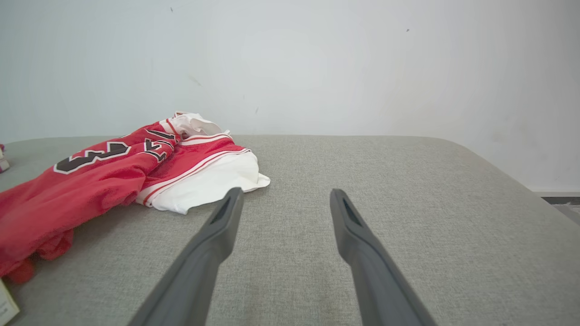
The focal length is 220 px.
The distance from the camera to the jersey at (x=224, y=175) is 0.247 meters.
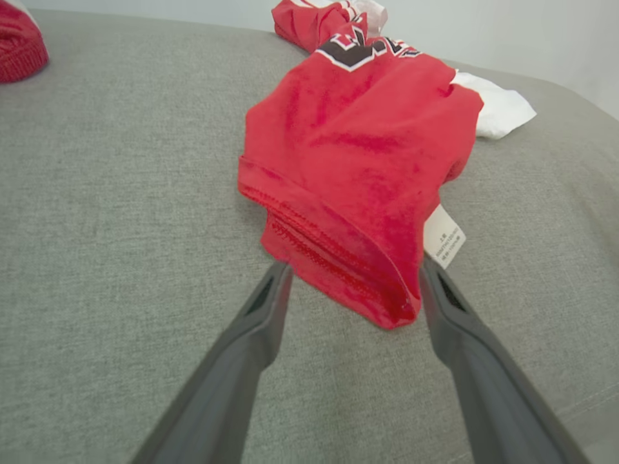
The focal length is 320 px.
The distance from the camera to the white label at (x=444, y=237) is 0.168 meters.
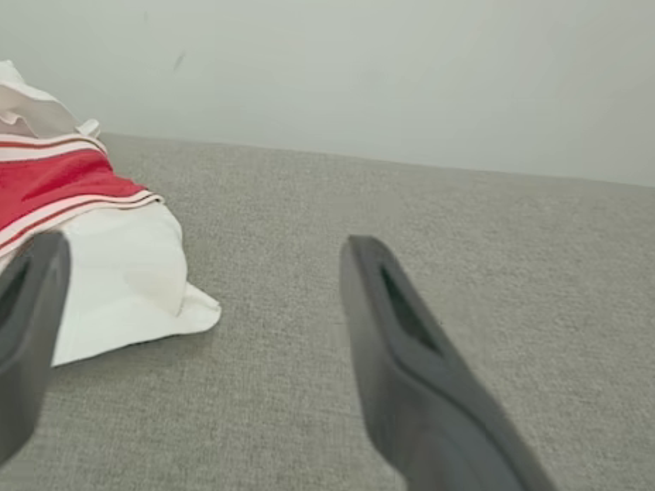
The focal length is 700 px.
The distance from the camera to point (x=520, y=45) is 0.612 meters.
